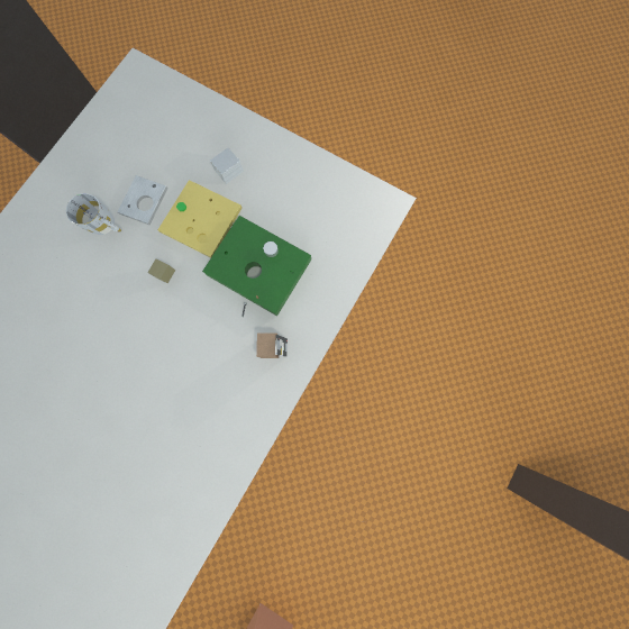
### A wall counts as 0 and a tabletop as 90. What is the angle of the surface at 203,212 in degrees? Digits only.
90

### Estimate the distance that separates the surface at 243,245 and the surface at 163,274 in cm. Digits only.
20

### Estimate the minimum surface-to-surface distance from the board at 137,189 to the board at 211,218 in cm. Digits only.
3

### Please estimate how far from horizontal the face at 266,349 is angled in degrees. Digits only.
0

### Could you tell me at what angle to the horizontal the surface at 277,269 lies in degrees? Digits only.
0

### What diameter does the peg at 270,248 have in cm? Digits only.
3

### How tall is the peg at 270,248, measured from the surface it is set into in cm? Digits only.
2

